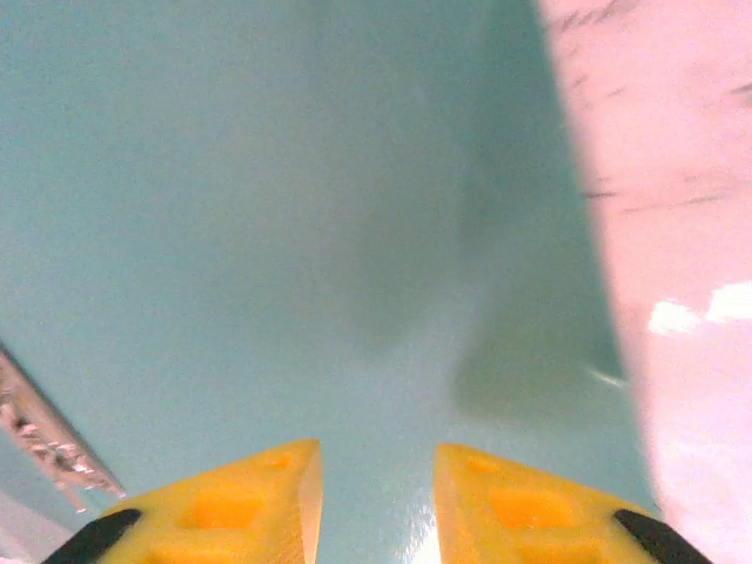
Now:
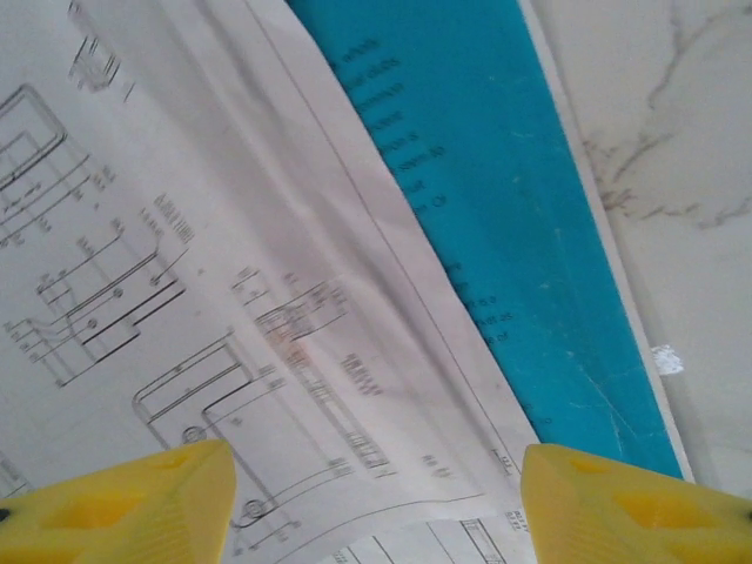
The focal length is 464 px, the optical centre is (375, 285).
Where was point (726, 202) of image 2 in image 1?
out of view
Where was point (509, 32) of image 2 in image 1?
out of view
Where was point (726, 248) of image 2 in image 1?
out of view
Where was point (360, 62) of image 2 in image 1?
out of view
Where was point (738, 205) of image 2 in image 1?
out of view
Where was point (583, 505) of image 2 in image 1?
on the gripper
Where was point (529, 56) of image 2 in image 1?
out of view
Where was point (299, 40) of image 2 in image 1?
out of view
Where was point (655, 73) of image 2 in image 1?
out of view
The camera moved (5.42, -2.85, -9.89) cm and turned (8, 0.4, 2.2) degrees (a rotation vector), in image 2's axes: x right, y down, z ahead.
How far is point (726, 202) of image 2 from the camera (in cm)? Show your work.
In image 1: out of view, so can't triangulate
Depth by eye ≈ 10.7 cm
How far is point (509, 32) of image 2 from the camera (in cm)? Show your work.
In image 1: out of view, so can't triangulate
Depth by eye ≈ 10.8 cm
